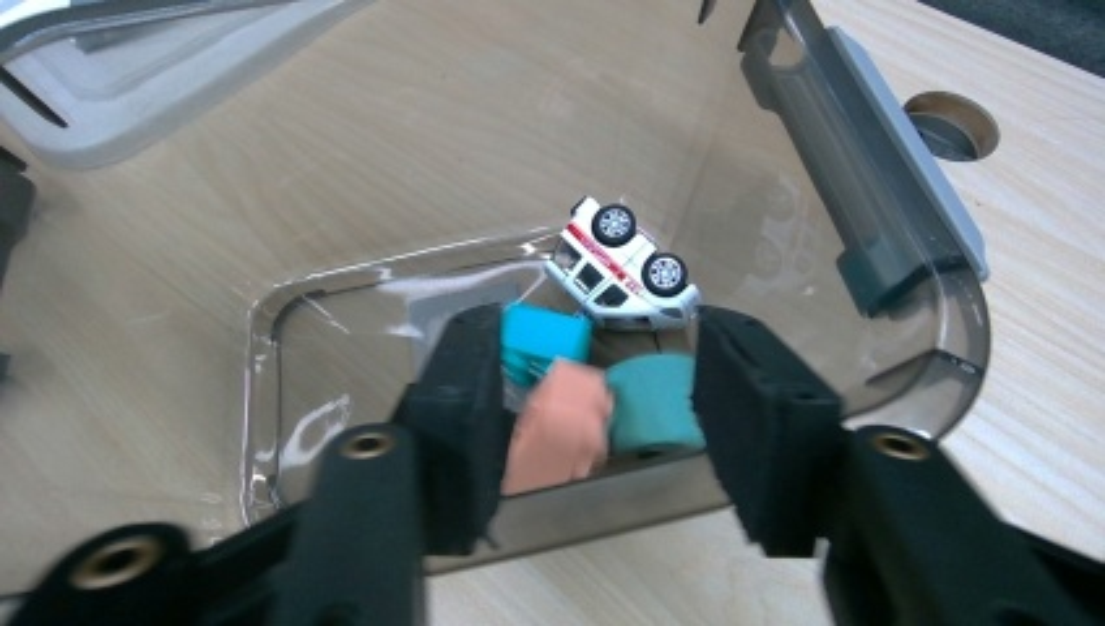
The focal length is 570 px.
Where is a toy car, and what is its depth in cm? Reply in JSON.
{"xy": [626, 283], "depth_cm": 21.8}
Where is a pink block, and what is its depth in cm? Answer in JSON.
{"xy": [559, 444], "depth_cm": 18.8}
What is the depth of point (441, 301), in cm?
26.1
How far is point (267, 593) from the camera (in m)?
0.060
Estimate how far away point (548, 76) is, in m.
0.323
